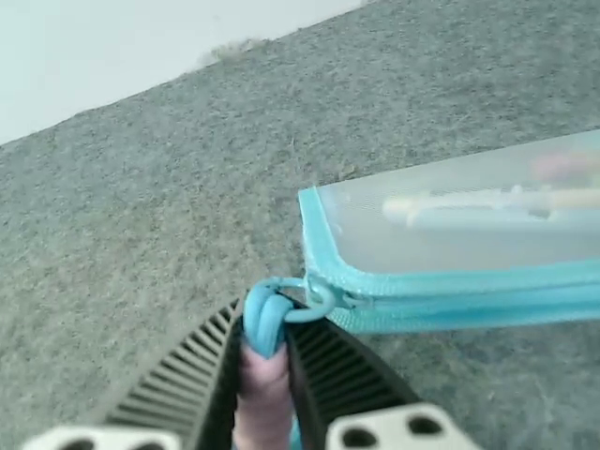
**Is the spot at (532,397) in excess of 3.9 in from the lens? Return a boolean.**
true

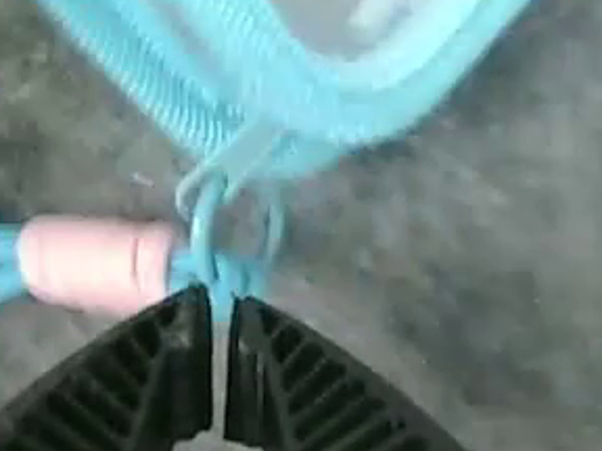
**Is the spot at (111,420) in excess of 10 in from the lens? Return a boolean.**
false

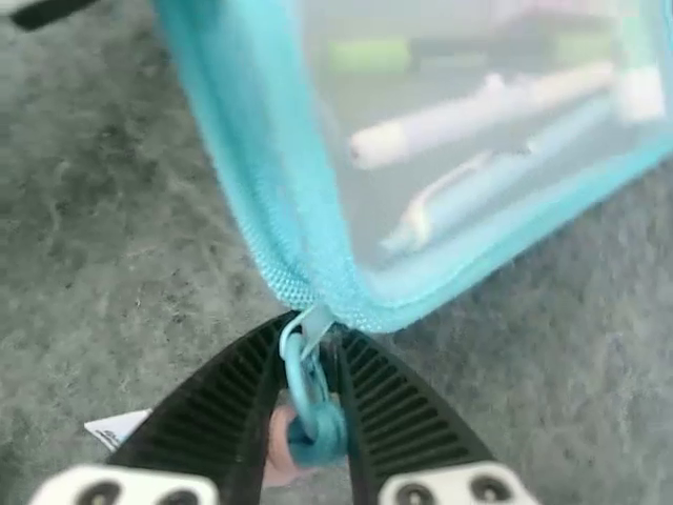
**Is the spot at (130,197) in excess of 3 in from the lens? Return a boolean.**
true

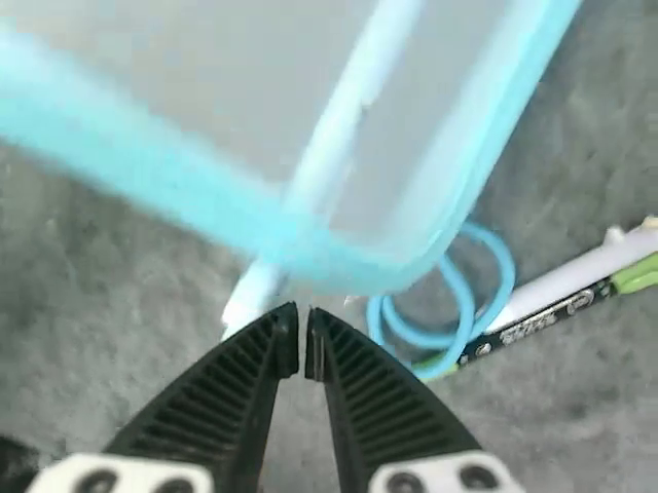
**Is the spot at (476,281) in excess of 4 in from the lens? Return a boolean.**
true

